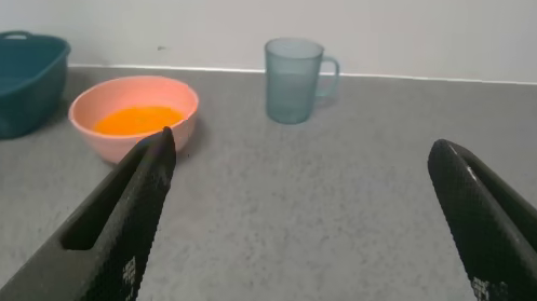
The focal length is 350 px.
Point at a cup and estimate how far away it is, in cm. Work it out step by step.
Position in the image: (285, 84)
Edge pixels: (302, 38), (303, 120)
Size in pixels = √((303 − 302)² + (120 − 38)²) = 82 px
True size ≈ 12.6 cm
Distance from the camera = focal length × true size ÷ size in pixels = 350 × 12.6 ÷ 82 = 53.8 cm
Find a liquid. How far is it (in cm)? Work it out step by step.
Position in the image: (136, 120)
Edge pixels: (94, 126), (180, 114)
Size in pixels = √((180 − 94)² + (126 − 114)²) = 87 px
True size ≈ 11.0 cm
Distance from the camera = focal length × true size ÷ size in pixels = 350 × 11.0 ÷ 87 = 44.3 cm
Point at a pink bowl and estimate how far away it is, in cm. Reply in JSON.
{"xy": [131, 92], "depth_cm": 48.2}
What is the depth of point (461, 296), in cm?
32.3
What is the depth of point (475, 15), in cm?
63.6
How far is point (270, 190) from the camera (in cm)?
42.3
